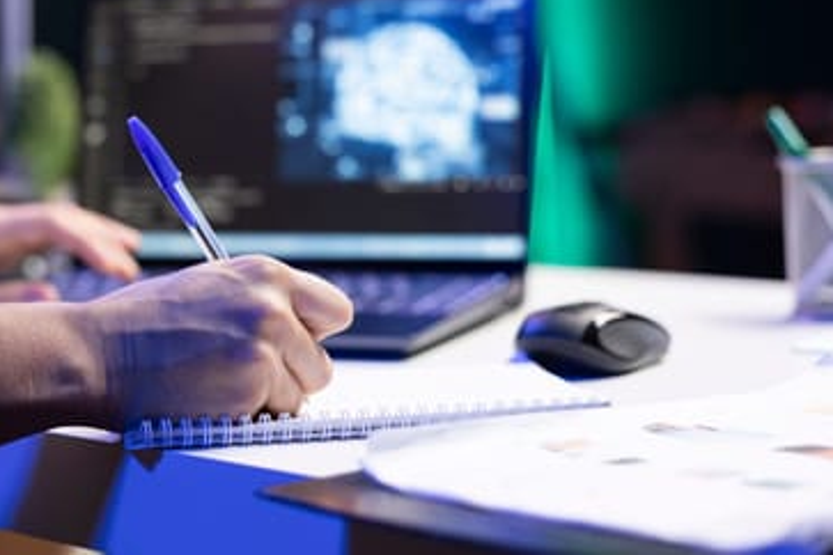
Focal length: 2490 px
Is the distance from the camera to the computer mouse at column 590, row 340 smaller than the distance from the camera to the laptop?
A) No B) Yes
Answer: B) Yes
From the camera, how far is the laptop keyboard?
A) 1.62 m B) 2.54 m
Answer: A) 1.62 m
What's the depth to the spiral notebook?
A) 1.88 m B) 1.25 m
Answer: B) 1.25 m
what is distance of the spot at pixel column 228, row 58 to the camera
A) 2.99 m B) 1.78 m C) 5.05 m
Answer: B) 1.78 m
